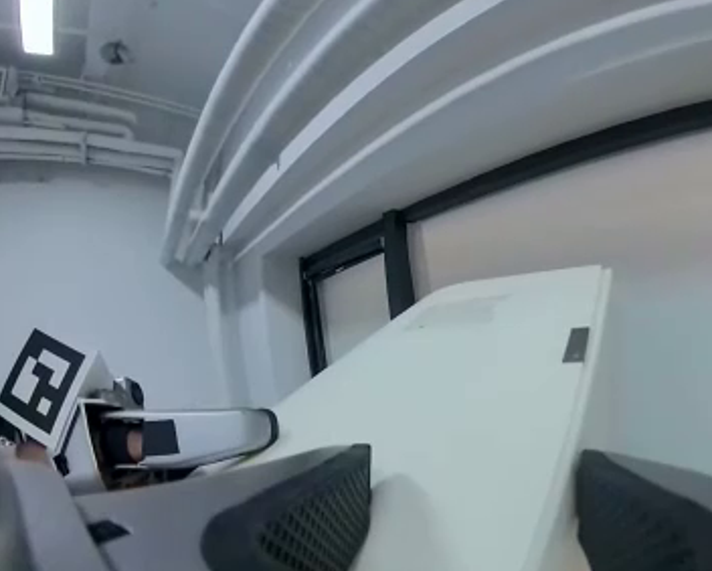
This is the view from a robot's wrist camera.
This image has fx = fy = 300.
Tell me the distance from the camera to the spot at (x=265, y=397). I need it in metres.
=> approximately 1.97 m
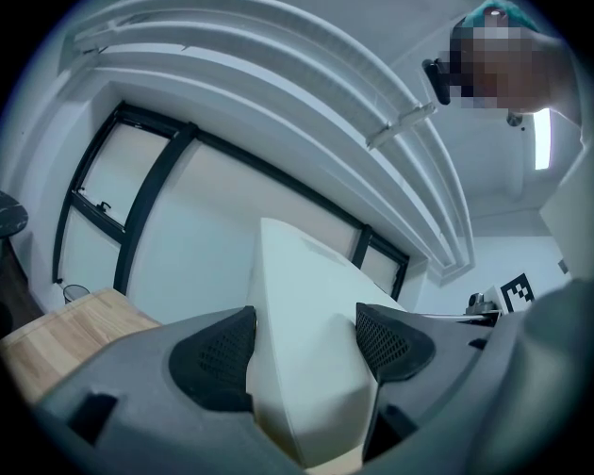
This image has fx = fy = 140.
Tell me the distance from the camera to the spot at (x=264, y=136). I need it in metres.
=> approximately 0.68 m
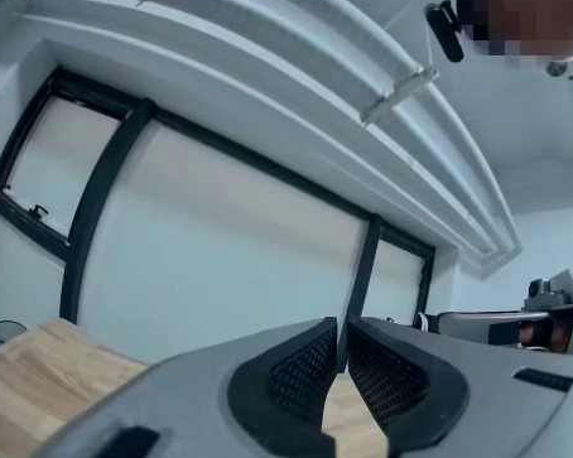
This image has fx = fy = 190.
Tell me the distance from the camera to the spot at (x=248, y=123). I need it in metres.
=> approximately 0.84 m
